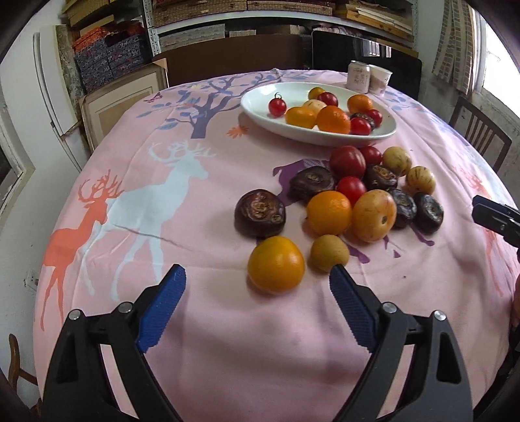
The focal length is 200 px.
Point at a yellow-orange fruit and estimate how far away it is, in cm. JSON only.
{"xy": [276, 265], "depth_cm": 11.6}
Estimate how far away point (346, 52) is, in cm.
82.5
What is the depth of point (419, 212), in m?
0.150
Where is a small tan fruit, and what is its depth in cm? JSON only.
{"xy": [329, 252], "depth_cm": 12.9}
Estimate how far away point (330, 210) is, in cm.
14.3
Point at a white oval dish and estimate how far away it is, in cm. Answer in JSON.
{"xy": [260, 109], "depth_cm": 29.6}
